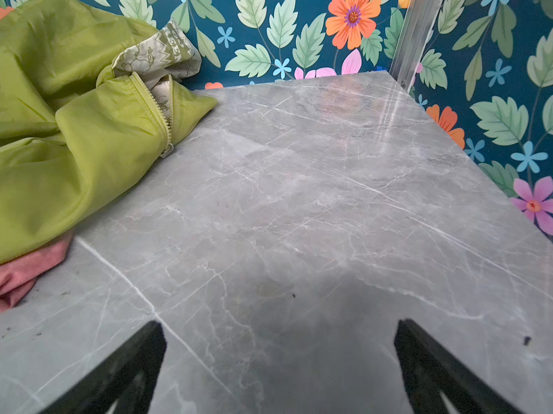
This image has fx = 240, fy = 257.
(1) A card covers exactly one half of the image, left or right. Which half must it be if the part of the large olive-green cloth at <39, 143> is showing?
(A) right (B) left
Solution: A
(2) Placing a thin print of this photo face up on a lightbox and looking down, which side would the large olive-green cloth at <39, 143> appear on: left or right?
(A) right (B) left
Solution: B
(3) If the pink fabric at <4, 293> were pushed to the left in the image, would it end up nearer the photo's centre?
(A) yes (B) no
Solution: B
